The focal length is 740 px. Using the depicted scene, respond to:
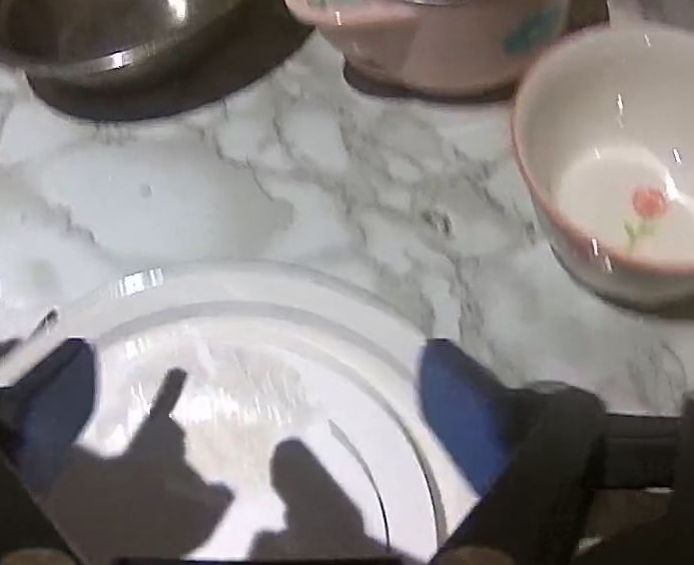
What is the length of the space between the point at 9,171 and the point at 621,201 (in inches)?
12.21

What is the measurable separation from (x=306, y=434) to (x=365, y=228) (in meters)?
0.10

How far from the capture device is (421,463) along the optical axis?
0.25 m

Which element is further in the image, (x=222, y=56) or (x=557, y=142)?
(x=222, y=56)

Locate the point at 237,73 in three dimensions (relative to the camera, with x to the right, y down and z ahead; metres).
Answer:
(-0.058, -0.111, 0.381)

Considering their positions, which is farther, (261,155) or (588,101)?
(261,155)

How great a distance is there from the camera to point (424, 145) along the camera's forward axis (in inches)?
13.49

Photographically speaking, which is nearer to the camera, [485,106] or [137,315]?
[137,315]

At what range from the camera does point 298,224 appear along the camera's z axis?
1.082 feet

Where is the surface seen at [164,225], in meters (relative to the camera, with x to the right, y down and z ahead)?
(-0.085, -0.026, 0.339)

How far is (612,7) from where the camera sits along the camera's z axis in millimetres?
367

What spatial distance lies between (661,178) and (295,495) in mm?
203

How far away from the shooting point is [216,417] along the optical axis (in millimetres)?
281

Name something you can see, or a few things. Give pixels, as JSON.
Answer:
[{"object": "glass plate", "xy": [237, 379]}]

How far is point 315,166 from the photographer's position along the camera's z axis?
0.34 meters

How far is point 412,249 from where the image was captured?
315mm

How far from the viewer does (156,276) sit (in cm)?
31.3

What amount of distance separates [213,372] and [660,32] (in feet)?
0.75
